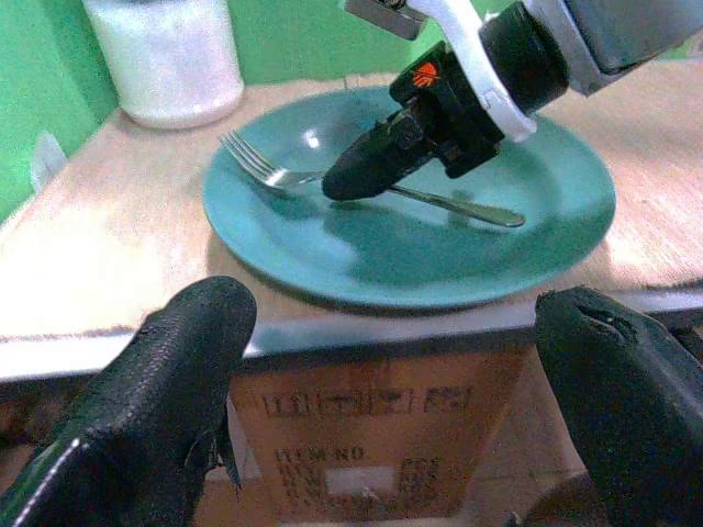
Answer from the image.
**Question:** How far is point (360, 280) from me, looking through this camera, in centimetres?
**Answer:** 22.6 cm

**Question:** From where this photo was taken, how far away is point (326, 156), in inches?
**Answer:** 12.6 in

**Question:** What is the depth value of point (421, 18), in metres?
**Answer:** 0.198 m

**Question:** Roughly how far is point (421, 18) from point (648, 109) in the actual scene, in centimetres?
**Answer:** 30.3 cm

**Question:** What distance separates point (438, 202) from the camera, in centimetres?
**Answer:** 27.5 cm

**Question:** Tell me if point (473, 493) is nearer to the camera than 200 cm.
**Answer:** Yes

